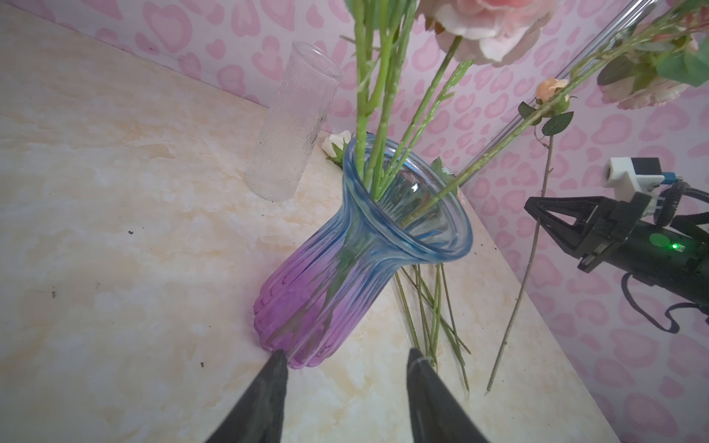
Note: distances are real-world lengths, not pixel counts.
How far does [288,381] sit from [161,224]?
0.22 m

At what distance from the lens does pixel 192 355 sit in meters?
0.23

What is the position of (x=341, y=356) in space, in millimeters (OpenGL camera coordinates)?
(-5, -155, -305)

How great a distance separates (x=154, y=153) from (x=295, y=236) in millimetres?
219

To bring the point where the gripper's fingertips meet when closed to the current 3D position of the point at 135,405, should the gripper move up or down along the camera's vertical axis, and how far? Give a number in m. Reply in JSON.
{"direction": "down", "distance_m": 0.086}

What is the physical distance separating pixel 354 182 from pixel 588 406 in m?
0.72

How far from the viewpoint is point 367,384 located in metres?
0.30

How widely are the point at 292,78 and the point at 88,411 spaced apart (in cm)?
33.2

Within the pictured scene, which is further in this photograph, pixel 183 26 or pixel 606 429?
pixel 606 429

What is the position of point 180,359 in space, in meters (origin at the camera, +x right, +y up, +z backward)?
(-0.150, -0.118, -0.227)

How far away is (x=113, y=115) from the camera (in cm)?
34.5

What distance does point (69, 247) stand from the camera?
234 millimetres

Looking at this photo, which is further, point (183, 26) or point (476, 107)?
point (476, 107)

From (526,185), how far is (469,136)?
0.22 m

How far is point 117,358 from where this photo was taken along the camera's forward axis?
20.7 centimetres

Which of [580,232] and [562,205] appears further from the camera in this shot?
[562,205]

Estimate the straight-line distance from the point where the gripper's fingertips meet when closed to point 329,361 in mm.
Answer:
227

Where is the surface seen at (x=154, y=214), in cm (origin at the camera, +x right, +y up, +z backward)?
(-22.4, 0.7, -29.3)

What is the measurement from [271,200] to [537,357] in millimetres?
606

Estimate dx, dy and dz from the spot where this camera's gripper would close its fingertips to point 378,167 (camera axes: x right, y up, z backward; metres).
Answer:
(0.022, 0.084, -0.068)

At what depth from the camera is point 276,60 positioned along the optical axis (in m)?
0.53

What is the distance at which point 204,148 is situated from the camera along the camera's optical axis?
1.284 ft

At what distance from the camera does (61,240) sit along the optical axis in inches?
9.25

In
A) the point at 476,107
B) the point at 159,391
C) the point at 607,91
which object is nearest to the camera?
the point at 159,391

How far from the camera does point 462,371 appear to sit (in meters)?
0.39

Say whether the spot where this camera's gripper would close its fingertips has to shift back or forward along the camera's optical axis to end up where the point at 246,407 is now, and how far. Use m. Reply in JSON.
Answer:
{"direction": "back", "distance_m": 0.028}

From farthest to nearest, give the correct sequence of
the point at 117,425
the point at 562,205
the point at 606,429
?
the point at 606,429 → the point at 562,205 → the point at 117,425
